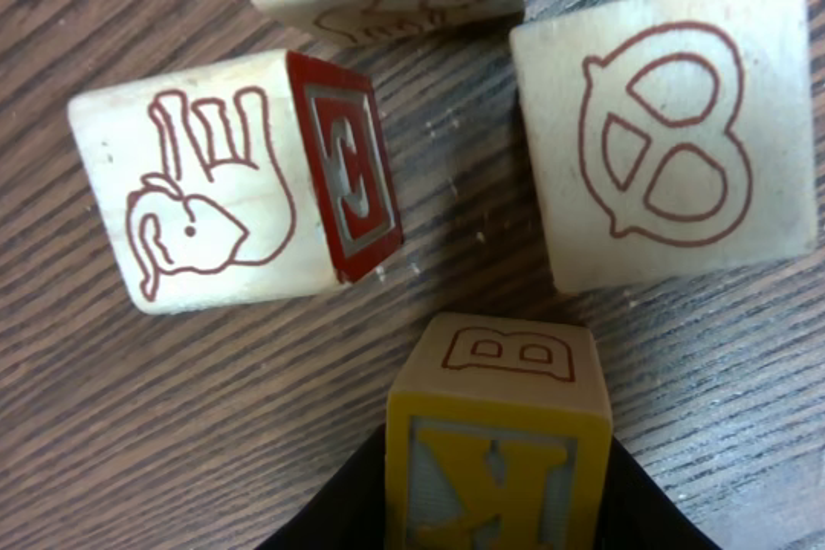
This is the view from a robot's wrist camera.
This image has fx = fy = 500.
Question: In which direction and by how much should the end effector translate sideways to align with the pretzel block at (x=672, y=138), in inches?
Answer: 0.8 right

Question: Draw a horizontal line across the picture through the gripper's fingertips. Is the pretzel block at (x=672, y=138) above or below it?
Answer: above

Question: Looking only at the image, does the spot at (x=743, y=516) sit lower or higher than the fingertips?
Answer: lower

